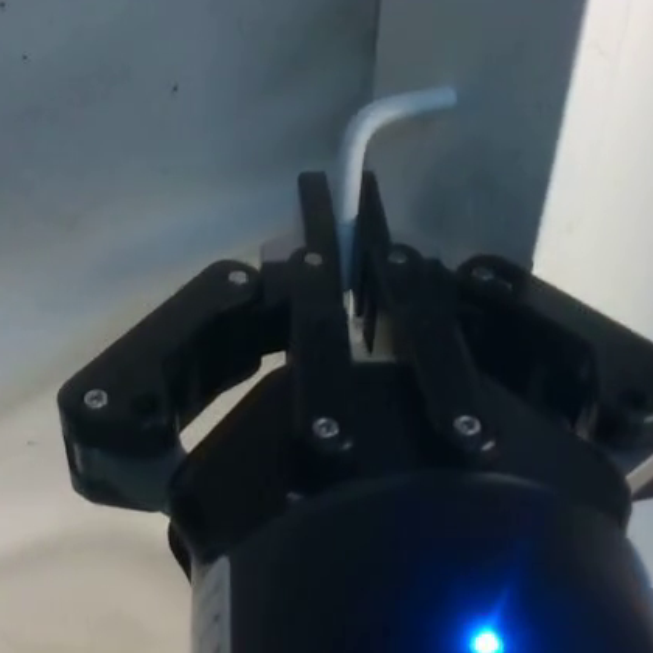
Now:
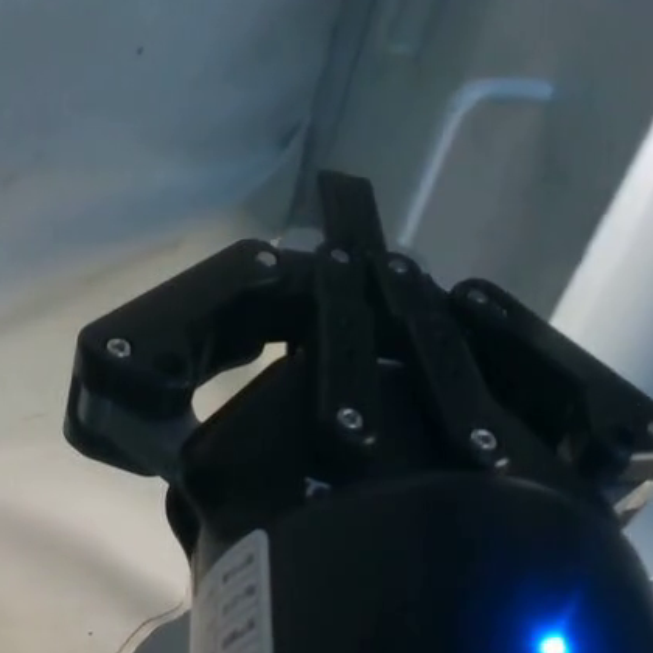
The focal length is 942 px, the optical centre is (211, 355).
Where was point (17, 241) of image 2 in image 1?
[88, 276]
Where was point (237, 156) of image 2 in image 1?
[291, 170]
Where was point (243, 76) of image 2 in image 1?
[282, 94]
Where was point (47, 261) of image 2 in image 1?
[120, 292]
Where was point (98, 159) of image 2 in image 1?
[152, 191]
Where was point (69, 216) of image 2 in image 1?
[133, 248]
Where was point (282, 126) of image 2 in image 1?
[333, 136]
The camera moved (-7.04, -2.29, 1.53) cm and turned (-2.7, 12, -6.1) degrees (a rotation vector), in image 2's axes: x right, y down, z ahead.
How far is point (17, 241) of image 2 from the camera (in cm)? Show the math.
Match in image 1: (88, 276)
Lens distortion: small
Without the rotation = (88, 276) rotated by (2.7, -12, 6.1) degrees = (-110, 202)
Disparity in x = -110 - 17 = -127 px
Pixels from centre = -110 - 211 = -321 px
Depth = (focal length · move right - pixels from centre · move ahead) / disparity = (942 · (-7.04) - (-321) · 1.53) / (-127) = (-6631.68 - (-491.13)) / (-127) = -6140.55 / (-127) = 48.4 cm
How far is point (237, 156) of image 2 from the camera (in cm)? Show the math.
Match in image 1: (291, 170)
Lens distortion: small
Without the rotation = (291, 170) rotated by (2.7, -12, 6.1) degrees = (115, 122)
Disparity in x = 115 - 237 = -122 px
Pixels from centre = 115 - 211 = -96 px
Depth = (focal length · move right - pixels from centre · move ahead) / disparity = (942 · (-7.04) - (-96) · 1.53) / (-122) = (-6631.68 - (-146.88)) / (-122) = -6484.8 / (-122) = 53.2 cm
